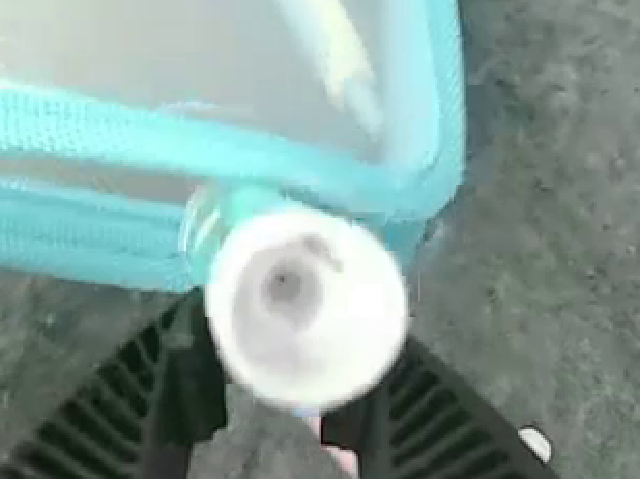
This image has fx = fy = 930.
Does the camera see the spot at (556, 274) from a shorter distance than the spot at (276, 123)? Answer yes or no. no
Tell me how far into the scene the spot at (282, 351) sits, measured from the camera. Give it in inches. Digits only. 4.3
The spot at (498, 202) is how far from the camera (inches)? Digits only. 10.4
